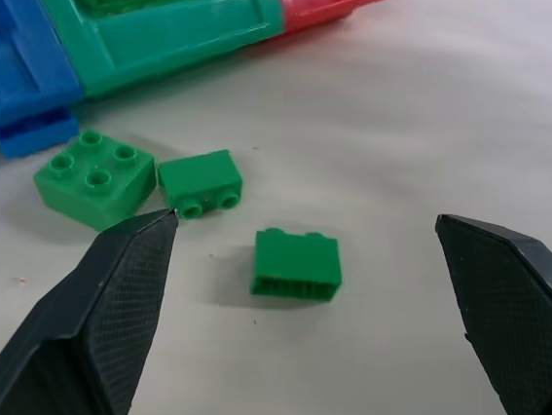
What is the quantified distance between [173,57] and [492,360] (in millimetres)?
165

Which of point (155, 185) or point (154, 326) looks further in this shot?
point (155, 185)

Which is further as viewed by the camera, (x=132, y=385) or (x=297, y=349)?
(x=297, y=349)

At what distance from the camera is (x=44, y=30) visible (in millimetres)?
141

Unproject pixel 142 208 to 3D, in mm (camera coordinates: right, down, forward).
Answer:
(-54, 1, 156)

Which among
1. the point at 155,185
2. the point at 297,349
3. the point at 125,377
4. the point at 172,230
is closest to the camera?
the point at 125,377

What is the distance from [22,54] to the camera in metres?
0.139

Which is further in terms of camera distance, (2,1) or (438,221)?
(2,1)

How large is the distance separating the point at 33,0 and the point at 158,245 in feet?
0.383

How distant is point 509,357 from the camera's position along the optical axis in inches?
2.75

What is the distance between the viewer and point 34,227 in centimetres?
14.5

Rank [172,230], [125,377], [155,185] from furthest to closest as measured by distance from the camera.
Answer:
[155,185]
[172,230]
[125,377]

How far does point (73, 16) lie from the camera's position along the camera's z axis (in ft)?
0.483

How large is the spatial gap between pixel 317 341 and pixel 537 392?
7.4 cm

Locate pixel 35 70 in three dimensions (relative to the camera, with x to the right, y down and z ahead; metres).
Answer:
(-0.089, -0.051, 0.141)

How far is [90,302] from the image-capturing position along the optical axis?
0.061 meters

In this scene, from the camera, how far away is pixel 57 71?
145 millimetres

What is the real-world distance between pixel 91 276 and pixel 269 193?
109 millimetres

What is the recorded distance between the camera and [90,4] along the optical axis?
208 mm

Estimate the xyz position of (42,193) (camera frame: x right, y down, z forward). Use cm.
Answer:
(-8.7, -0.5, 14.3)

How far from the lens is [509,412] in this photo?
7.0 centimetres
